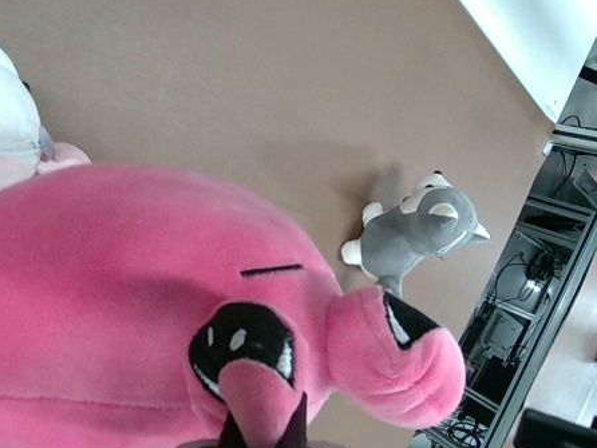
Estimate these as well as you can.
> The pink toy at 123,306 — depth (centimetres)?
I'd say 17.5 centimetres.
